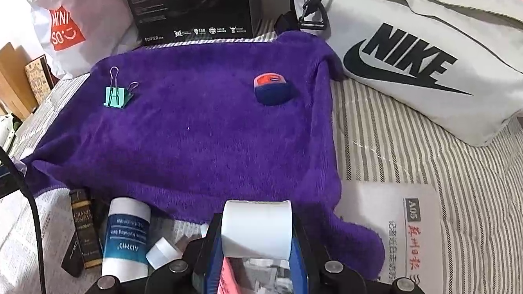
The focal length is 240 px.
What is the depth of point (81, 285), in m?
0.149
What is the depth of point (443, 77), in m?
0.168
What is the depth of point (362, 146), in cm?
21.1
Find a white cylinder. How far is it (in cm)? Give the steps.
Position in the image: (254, 228)
Edge pixels: (221, 229), (291, 230)
Apparent span = √((291 - 221)² + (230 - 229)²) = 70 px
True span ≈ 3.1 cm
Distance from the camera = focal length × true span / apparent span = 240 × 3.1 / 70 = 10.6 cm
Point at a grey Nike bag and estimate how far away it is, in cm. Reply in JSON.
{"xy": [421, 27], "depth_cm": 15.7}
